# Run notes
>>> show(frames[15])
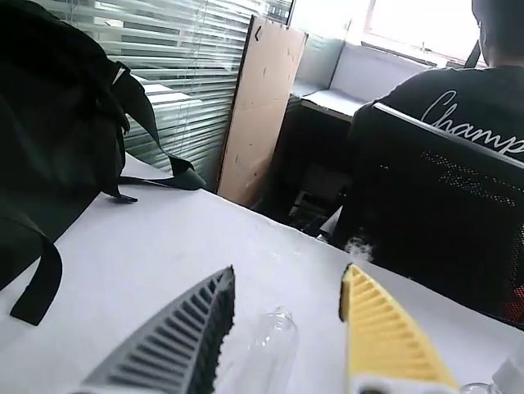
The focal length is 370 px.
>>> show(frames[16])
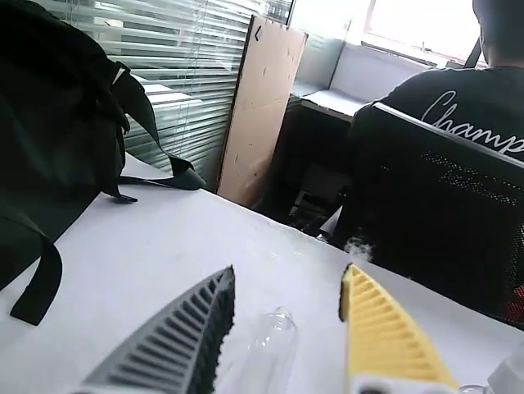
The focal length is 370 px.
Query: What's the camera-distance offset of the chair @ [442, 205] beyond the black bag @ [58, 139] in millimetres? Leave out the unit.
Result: 126
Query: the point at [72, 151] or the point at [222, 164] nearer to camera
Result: point at [72, 151]
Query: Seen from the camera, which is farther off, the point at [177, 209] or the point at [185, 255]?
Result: point at [177, 209]
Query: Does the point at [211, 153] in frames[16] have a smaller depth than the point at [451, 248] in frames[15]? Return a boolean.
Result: false
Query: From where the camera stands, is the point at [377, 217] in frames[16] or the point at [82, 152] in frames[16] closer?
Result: point at [82, 152] in frames[16]
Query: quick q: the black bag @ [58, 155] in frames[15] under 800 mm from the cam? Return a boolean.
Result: true
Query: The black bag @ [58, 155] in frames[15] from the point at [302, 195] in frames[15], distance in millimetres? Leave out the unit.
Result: 1600
